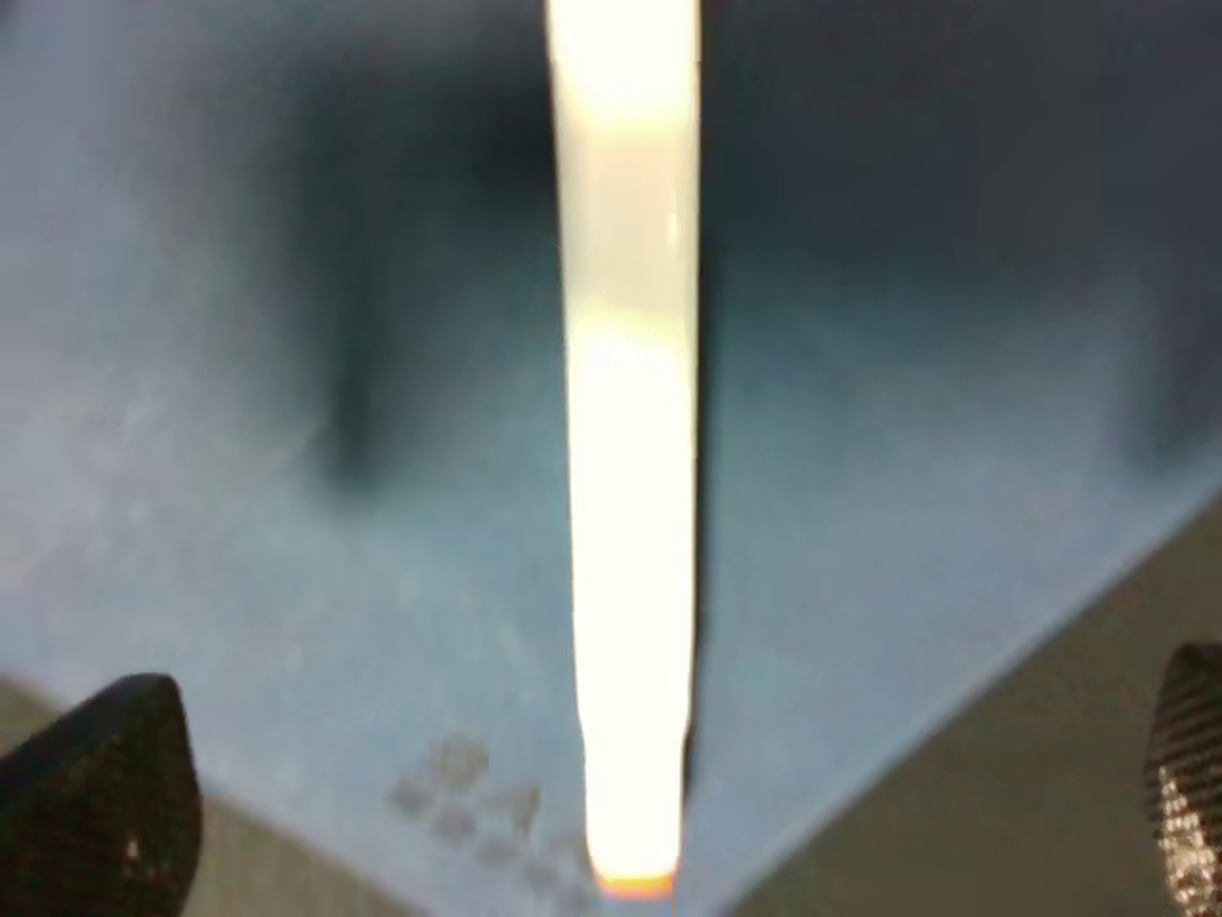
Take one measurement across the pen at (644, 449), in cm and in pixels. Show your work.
Actual size: about 1.6 cm
Edges: (568, 449), (697, 449)
Size in pixels = 697 - 568 = 129 px
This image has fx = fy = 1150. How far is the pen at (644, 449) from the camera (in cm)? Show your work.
Distance = focal length * actual size / size in pixels = 1150 * 1.6 / 129 = 14.3 cm
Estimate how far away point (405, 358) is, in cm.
14.8
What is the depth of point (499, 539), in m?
0.159
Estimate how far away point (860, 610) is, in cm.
16.9
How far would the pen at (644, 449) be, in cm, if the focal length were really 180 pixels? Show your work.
Distance = focal length * actual size / size in pixels = 180 * 1.6 / 129 = 2.2 cm
